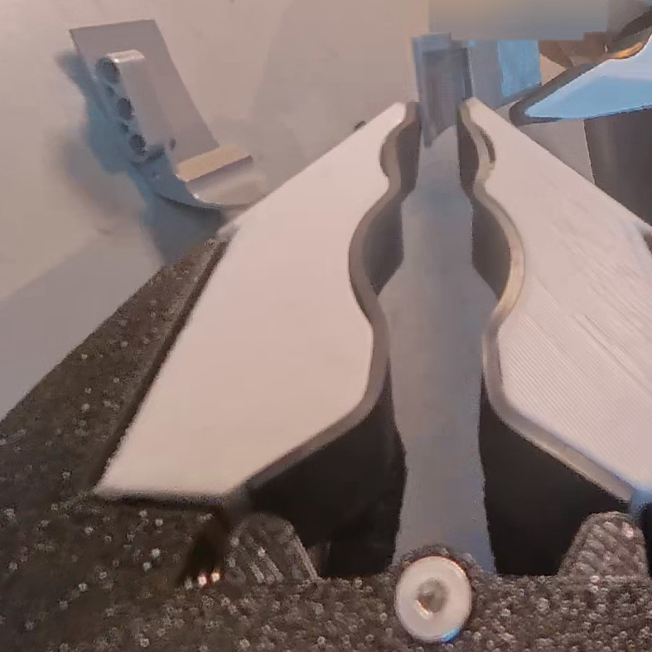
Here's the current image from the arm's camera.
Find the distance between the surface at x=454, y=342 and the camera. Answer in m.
0.22 m
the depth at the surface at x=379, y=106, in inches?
9 in
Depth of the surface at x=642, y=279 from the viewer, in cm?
8 cm
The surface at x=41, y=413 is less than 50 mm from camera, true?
No
